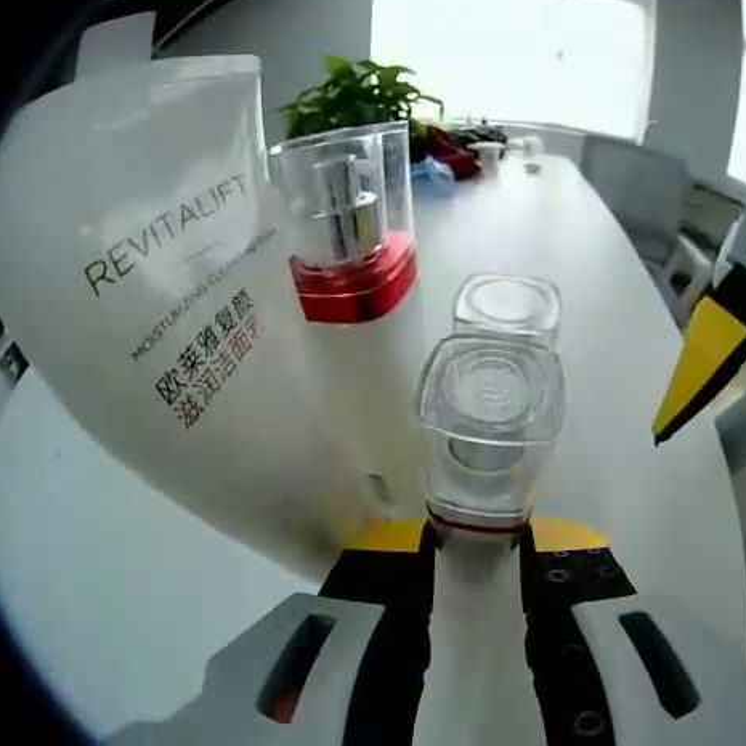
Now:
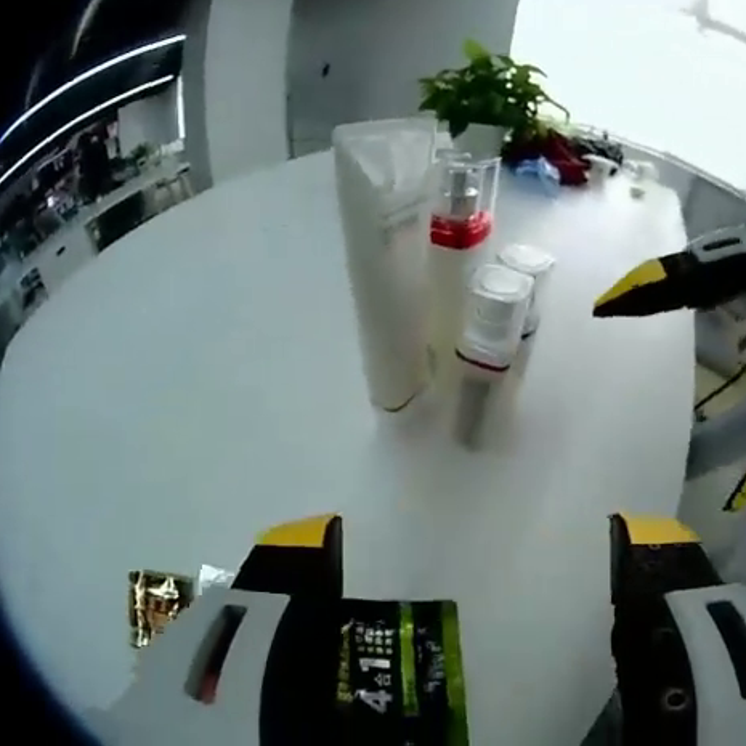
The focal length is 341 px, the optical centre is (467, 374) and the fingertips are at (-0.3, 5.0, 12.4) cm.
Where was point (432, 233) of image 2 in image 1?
[306, 303]
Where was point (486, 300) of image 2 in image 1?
[473, 445]
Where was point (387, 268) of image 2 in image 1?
[211, 451]
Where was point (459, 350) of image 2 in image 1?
[435, 511]
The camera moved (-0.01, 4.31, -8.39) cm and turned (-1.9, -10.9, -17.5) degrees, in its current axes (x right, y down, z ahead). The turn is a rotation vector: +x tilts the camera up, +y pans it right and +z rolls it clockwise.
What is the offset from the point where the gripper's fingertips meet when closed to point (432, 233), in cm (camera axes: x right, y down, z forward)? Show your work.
Same point in image 1: (306, 303)
Lens distortion: too large to triangulate
Depth by eye ≈ 16.6 cm
Right of the camera ≈ -1.8 cm
Down from the camera ≈ -7.4 cm
From the fingertips = (right, down, depth) - fingertips = (-1.8, -7.4, 16.6) - (-0.3, 5.0, 12.4) = (-1.5, -12.4, 4.2) cm
Would the fingertips close on that exact spot? no
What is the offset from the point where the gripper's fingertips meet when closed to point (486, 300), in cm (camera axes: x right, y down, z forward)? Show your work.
Same point in image 1: (473, 445)
Lens distortion: small
Corrected for the turn = (473, 445) rotated by (1.9, 10.9, 17.5) degrees = (517, 443)
Shift in y = 443 - 300 = 143 px
Pixels from centre = 443 - 374 = 69 px
Depth = (focal length · move down - pixels from centre · move ahead) / shift = (341 · 4.31 - 69 · (-8.39)) / 143 = (1469.71 - (-578.91)) / 143 = 2048.62 / 143 = 14.3 cm
Right of the camera = (x - centre x) · depth / focal length = (486 - 467) · 14.3 / 341 = 0.8 cm
Down from the camera = (y - centre y) · depth / focal length = (300 - 374) · 14.3 / 341 = -3.1 cm
From the fingertips = (right, down, depth) - fingertips = (0.8, -3.1, 14.3) - (-0.3, 5.0, 12.4) = (1.1, -8.1, 1.9) cm
Would the fingertips close on that exact spot? no
